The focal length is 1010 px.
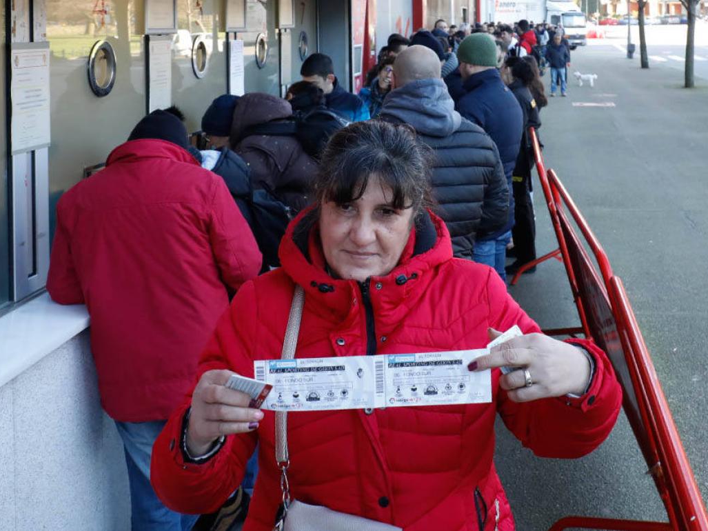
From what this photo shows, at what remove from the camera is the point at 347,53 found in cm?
1120

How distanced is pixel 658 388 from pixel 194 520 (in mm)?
2205

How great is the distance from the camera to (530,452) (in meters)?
5.17

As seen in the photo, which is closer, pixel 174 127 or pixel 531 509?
pixel 174 127

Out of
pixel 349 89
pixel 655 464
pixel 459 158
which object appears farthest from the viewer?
pixel 349 89

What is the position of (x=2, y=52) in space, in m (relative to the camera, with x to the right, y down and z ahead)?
(-1.26, -0.76, 3.64)

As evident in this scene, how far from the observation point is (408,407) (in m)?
2.10

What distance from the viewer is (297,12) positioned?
32.8ft

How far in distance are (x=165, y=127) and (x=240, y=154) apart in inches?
46.4

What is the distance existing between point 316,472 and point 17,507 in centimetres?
145

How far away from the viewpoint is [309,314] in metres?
2.19

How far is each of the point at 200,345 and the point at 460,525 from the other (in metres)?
1.60

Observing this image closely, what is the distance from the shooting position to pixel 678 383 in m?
6.00

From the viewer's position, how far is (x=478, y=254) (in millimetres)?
5515

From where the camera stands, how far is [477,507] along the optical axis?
2.20m

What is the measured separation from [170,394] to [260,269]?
1.98 ft

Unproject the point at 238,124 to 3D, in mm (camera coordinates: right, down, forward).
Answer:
(-561, -687, 4933)

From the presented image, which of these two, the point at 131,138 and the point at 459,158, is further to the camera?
the point at 459,158

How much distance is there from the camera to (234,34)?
24.4 ft

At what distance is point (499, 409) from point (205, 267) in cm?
156

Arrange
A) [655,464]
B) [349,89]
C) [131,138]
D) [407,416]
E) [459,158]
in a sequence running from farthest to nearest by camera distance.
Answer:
[349,89], [459,158], [131,138], [655,464], [407,416]

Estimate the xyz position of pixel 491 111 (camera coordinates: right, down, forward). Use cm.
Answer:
(84, -94, 615)

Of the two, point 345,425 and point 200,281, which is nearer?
point 345,425
